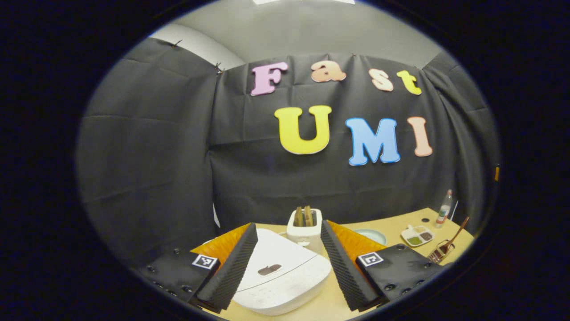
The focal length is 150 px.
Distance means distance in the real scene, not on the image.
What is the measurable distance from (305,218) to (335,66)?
1.155 meters

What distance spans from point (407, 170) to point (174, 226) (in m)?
1.581

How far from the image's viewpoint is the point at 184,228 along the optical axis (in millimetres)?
686

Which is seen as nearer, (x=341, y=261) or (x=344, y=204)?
(x=341, y=261)

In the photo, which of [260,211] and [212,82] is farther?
[212,82]

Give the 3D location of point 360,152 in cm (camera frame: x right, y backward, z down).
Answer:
(45.4, -77.9, -7.0)

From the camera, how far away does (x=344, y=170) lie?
0.803 metres

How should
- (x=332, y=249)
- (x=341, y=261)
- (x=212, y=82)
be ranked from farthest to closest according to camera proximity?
1. (x=212, y=82)
2. (x=332, y=249)
3. (x=341, y=261)

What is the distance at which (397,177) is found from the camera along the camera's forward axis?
2.329 ft

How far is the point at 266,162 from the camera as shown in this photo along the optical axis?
91.0cm

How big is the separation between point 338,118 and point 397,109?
1.524 feet

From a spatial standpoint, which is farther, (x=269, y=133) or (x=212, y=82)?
(x=212, y=82)

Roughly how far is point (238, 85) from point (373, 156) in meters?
1.228

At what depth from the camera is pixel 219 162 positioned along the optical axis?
0.999 m

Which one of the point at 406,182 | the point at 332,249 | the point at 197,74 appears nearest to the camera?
the point at 332,249

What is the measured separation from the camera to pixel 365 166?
772 millimetres

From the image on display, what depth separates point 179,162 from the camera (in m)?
0.751

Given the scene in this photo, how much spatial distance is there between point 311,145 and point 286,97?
1.413 feet

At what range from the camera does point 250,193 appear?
92.6cm

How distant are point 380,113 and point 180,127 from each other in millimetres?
1346

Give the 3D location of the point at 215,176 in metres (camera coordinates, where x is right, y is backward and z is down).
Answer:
(-0.537, -1.001, 0.122)

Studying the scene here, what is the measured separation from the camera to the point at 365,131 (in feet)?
2.511

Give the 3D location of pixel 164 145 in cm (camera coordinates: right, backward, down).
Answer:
(-74.9, -63.6, -11.8)
